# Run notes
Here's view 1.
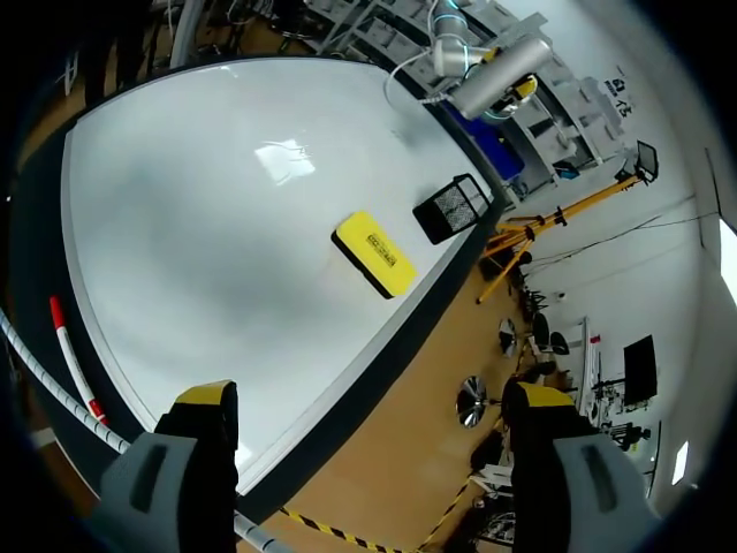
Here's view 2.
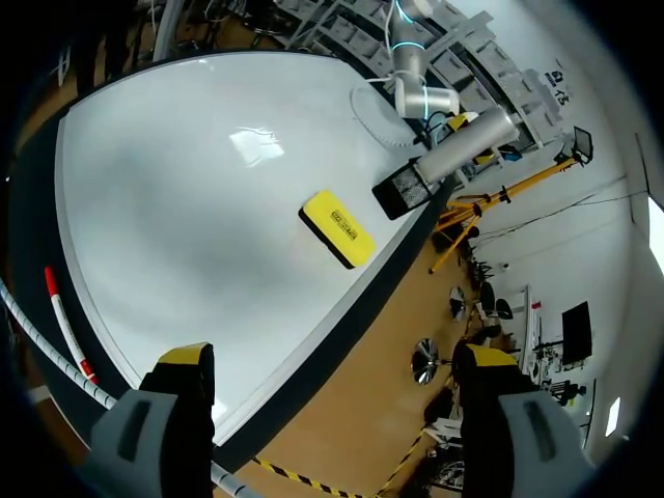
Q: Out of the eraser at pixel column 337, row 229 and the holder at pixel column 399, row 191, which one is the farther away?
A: the holder
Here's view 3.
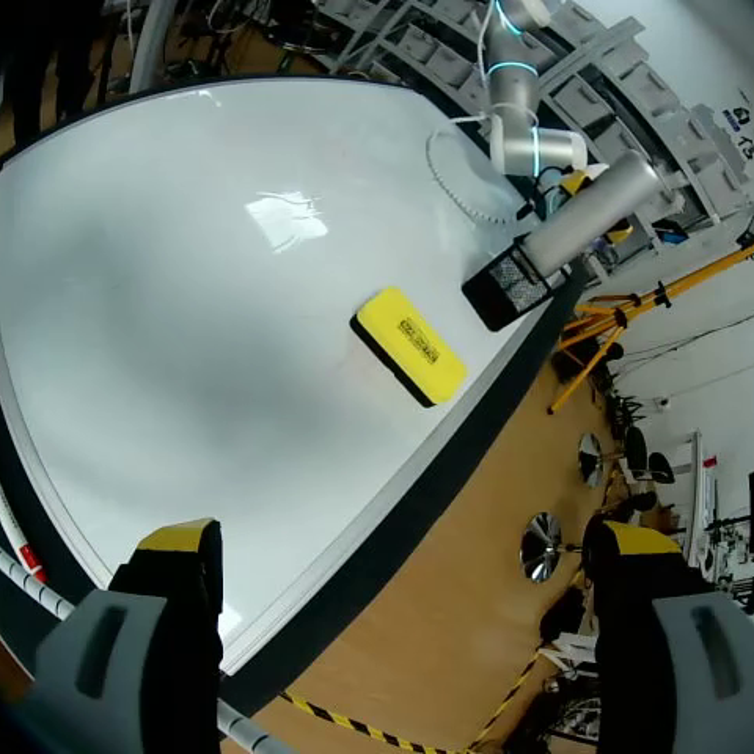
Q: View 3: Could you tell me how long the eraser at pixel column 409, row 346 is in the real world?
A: roughly 0.113 m
